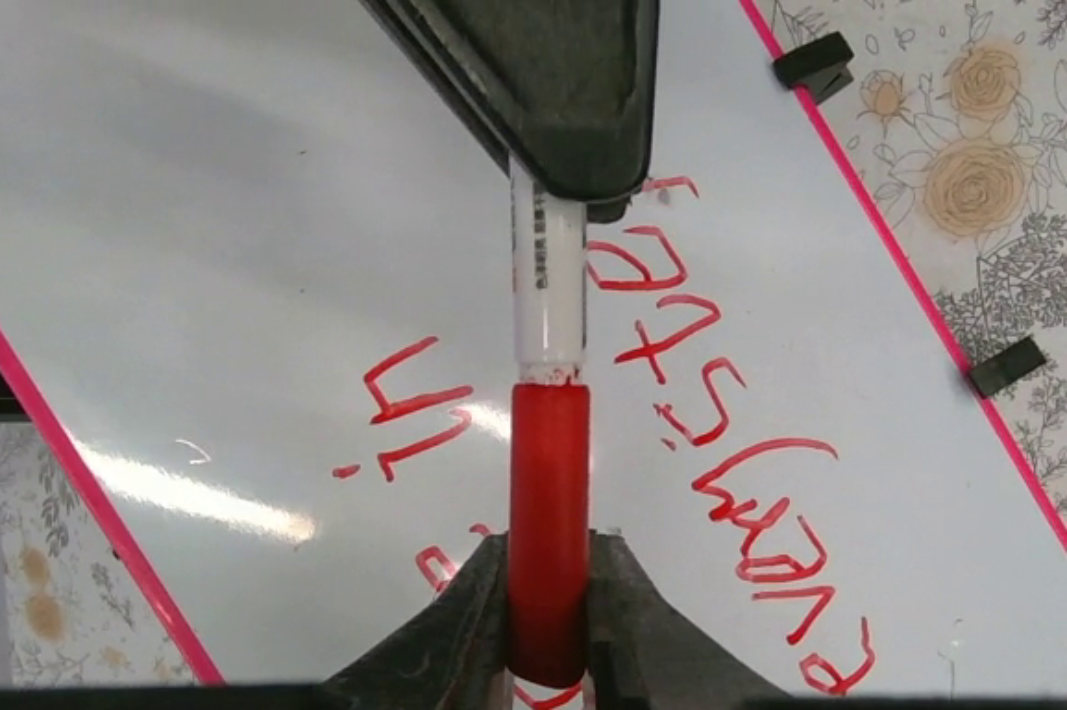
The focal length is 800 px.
**Question:** To retreat from the glossy white pink-framed whiteboard at pixel (195, 189), should a gripper at the image's centre head left or right in the picture?
a) right
b) left
**Answer:** a)

**Question:** In a 1x2 grid whose cells are indexed by increasing x, which cell contains the glossy white pink-framed whiteboard at pixel (195, 189), column 0 or column 1?
a) column 0
b) column 1
**Answer:** a)

